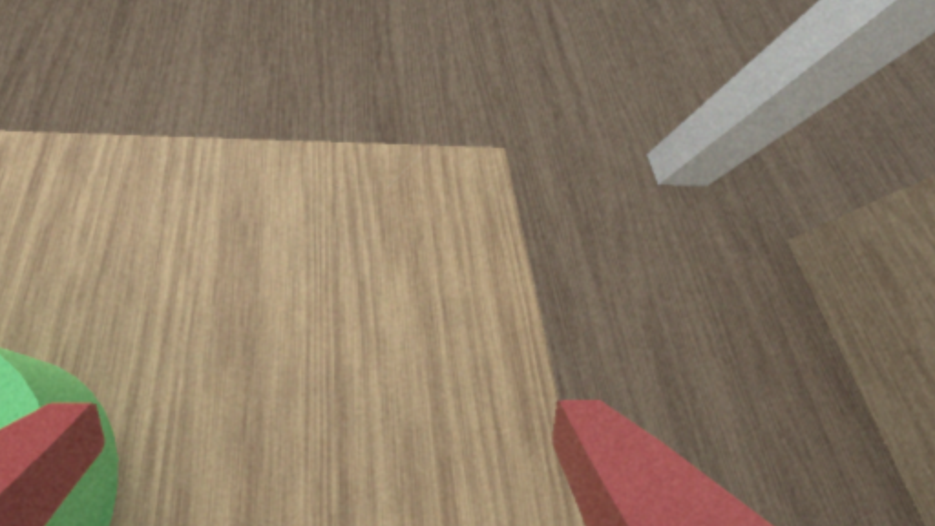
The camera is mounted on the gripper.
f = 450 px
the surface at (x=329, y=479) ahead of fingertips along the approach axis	7 cm
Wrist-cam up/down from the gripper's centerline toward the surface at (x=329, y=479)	Down
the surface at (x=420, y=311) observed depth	21 cm
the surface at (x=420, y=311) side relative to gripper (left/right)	Right
